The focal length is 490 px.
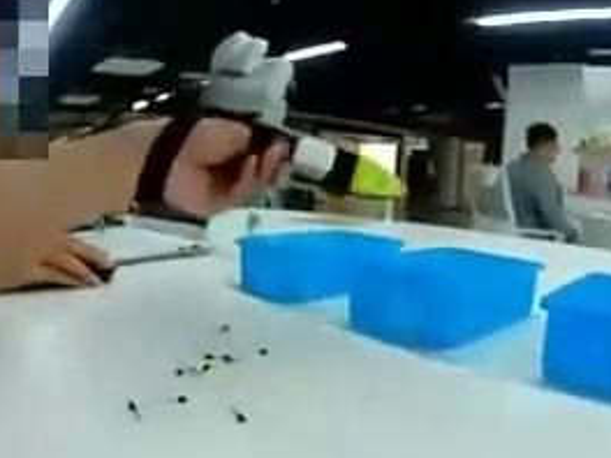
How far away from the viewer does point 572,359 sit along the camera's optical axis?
0.266 meters

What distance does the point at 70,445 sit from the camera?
0.684 feet

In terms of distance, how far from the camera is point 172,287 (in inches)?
21.51

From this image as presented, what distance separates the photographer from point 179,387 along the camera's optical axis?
11.10 inches

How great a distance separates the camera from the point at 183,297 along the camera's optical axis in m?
0.503

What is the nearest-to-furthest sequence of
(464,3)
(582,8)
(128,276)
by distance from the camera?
(128,276) → (582,8) → (464,3)

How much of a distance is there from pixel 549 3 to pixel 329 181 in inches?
154.04

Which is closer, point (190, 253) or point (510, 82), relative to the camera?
point (190, 253)

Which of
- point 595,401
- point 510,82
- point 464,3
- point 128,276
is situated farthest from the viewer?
point 510,82

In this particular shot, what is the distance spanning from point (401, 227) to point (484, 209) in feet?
5.325

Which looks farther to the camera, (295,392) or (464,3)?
(464,3)

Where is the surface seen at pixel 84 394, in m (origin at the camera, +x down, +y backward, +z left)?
(0.094, -0.267, 0.140)

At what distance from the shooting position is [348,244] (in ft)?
2.066

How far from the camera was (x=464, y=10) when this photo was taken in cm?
383.1

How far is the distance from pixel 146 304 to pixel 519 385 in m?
0.362

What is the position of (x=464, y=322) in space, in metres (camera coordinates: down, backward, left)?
(0.072, -0.357, -0.121)

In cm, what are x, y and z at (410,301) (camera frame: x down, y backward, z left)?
(5.6, -36.4, -8.0)

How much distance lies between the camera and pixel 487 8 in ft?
12.147

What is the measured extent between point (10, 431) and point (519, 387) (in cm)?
30.6

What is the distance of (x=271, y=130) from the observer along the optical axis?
0.371m

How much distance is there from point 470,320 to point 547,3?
396.7cm

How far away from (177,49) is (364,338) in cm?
539.5

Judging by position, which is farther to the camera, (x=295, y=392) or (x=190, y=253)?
(x=190, y=253)
